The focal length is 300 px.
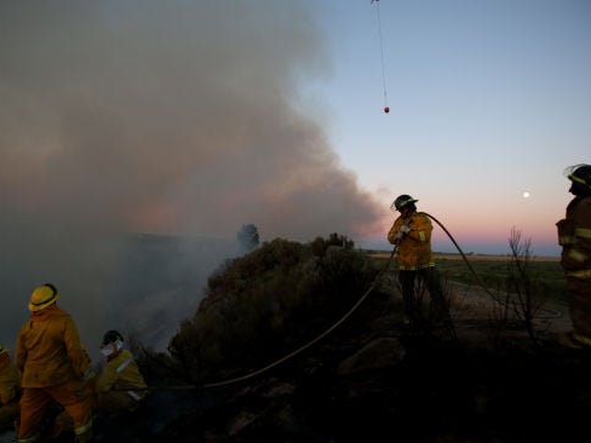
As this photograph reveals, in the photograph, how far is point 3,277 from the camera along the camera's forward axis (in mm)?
32980

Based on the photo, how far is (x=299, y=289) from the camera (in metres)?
7.86

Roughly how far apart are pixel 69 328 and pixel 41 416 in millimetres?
1354

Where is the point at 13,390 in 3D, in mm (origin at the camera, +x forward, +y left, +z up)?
(4609, 4523, -2713)

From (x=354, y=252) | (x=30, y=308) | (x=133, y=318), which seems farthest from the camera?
(x=133, y=318)

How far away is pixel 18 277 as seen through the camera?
112 feet

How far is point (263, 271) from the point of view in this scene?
14.7 metres

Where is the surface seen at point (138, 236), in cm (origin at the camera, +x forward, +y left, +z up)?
(5367, 2926, -285)

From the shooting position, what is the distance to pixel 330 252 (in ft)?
34.1

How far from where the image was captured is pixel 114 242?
42746 millimetres

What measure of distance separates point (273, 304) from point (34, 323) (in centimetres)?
516

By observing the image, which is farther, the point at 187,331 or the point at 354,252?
the point at 354,252

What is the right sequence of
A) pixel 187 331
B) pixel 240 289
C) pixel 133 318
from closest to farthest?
pixel 187 331 → pixel 240 289 → pixel 133 318

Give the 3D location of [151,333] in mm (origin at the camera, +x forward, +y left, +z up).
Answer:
(25230, 12427, -9674)

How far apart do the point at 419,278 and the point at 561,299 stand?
24.8ft

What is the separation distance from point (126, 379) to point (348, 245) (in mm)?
9772

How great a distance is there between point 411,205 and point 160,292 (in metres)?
34.6

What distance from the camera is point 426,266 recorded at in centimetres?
560

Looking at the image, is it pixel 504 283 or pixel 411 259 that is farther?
pixel 504 283

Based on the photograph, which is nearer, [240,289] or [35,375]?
[35,375]

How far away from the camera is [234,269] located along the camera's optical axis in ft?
54.4

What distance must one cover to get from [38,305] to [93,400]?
192 centimetres

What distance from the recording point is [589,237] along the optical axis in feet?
13.1
